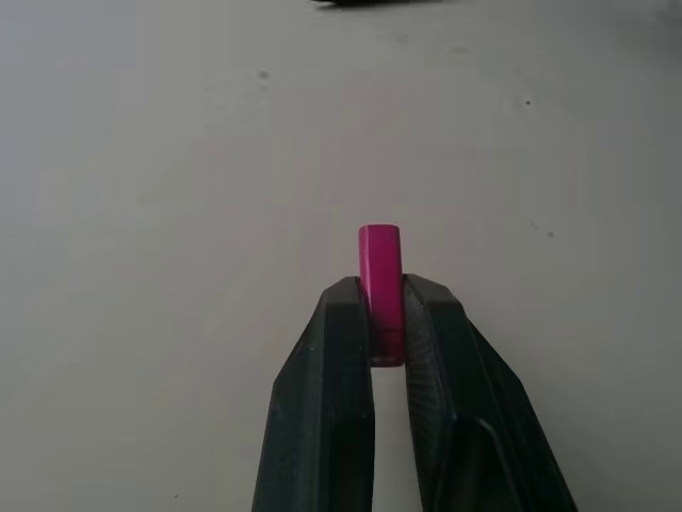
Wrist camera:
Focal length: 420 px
Q1. From the camera, how far is pixel column 518, row 399? (in mm)
A1. It's roughly 65 mm from the lens.

Q2. What depth would a depth sensor at the camera report for pixel column 369, row 239? (in mm)
A2. 97 mm from the camera.

Q3. Check whether the distance from the camera to pixel column 434, row 312 is below 160 mm. (Y/N)
A3. Y

Q4. Pixel column 451, row 372 or pixel column 418, row 283, farther from camera?
A4. Pixel column 418, row 283 is more distant.

